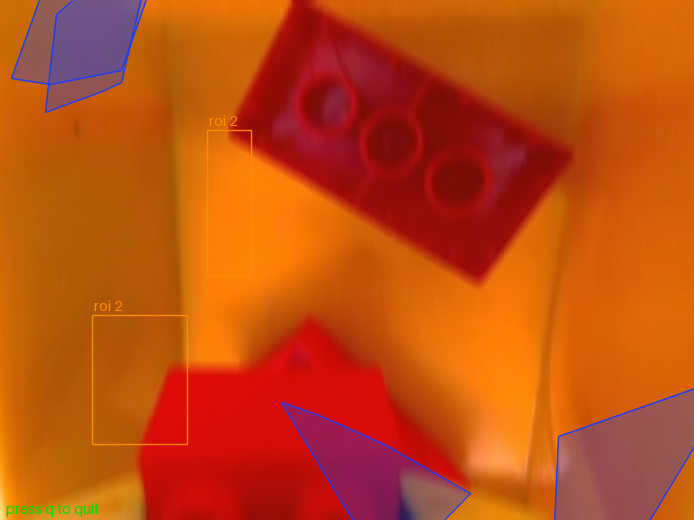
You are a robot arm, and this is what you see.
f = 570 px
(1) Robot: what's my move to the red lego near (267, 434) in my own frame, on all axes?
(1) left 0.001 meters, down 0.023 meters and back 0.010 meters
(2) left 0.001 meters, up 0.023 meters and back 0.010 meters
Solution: 2
